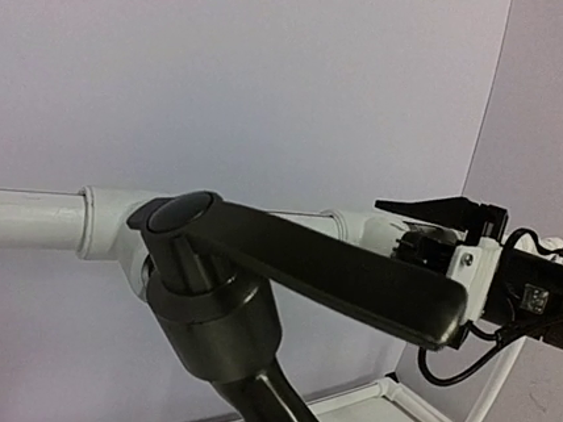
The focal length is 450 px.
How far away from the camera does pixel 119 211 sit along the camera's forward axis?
19.2cm

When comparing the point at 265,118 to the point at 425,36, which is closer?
the point at 265,118

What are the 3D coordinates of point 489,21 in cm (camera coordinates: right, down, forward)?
(38.2, -35.1, 71.4)

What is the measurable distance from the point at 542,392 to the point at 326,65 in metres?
0.652

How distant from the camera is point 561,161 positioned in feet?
2.188

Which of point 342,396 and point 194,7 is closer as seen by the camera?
point 194,7

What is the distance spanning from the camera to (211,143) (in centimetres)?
47.2

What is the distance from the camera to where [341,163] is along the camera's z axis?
0.598 metres

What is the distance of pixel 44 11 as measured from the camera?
1.071 feet

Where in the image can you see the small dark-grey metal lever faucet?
(225, 304)

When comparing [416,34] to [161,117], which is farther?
[416,34]

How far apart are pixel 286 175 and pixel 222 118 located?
116 mm

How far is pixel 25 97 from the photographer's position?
34.2cm

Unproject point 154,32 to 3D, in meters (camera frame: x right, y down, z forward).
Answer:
(-0.121, -0.172, 0.395)

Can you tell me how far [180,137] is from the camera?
17.67 inches

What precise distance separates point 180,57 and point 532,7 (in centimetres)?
68.3

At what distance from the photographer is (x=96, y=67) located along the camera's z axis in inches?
14.69

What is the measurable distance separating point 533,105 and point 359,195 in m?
0.389
